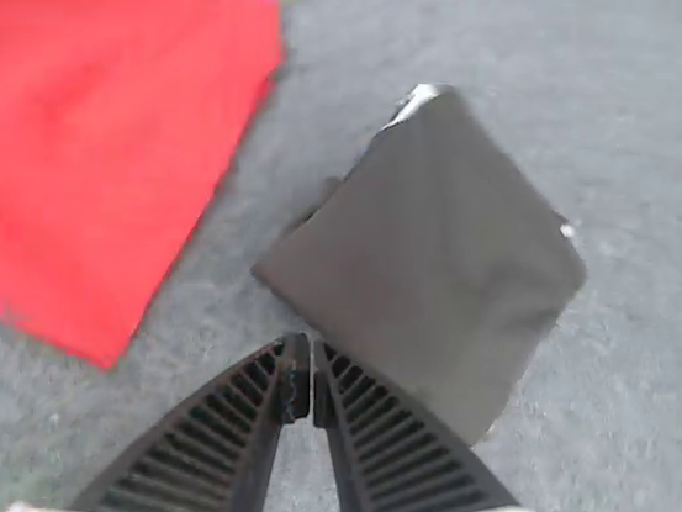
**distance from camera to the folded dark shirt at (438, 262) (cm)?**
It's 31.6 cm away.

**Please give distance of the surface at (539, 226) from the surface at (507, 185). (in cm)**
3.1 cm or so.

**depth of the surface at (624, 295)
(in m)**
The depth is 0.444 m.

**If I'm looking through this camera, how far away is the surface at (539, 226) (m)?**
Approximately 0.334 m.

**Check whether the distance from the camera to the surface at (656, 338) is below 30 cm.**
No.

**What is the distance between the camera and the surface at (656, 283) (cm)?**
I'd say 46.2 cm.

